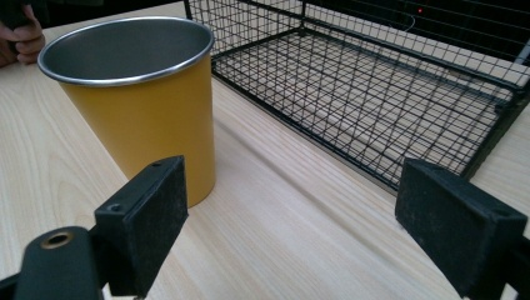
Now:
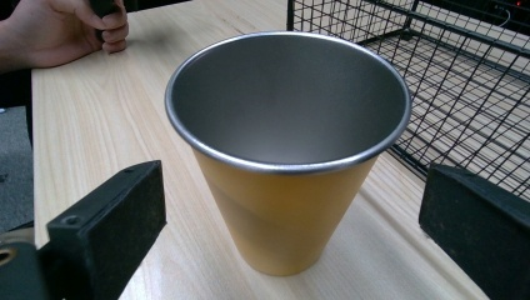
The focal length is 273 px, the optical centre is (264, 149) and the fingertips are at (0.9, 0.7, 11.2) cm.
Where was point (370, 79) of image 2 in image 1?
[200, 40]
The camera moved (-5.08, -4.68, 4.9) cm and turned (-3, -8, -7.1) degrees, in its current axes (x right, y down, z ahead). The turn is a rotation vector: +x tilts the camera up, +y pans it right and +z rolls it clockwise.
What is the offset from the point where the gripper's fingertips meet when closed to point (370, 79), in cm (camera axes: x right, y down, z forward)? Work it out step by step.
In image 1: (200, 40)
Lens distortion: small
Corrected for the turn = (200, 40) rotated by (3, 8, 7.1) degrees = (253, 21)
Parallax in x = 253 - 370 = -117 px
Pixels from centre = 253 - 264 = -11 px
Depth = (focal length * move right - pixels from centre * move ahead) / parallax = (273 * (-5.08) - (-11) * 4.9) / (-117) = (-1386.84 - (-53.9)) / (-117) = -1332.94 / (-117) = 11.4 cm
Right of the camera = (x - centre x) * depth / focal length = (370 - 264) * 11.4 / 273 = 4.4 cm
Down from the camera = (y - centre y) * depth / focal length = (79 - 149) * 11.4 / 273 = -2.9 cm
Offset = (right, down, depth) - fingertips = (4.4, -2.9, 11.4) - (0.9, 0.7, 11.2) = (3.5, -3.6, 0.2) cm
Between the fingers? no
